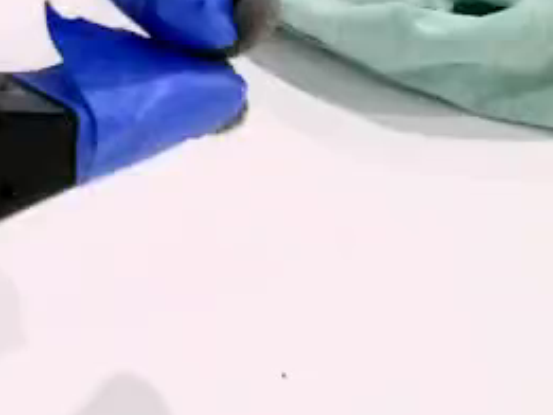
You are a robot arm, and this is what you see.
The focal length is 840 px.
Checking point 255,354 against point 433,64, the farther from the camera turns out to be point 433,64.
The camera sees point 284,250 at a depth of 13 centimetres.
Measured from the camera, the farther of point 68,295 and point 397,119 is point 397,119.
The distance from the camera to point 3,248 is 13 centimetres.
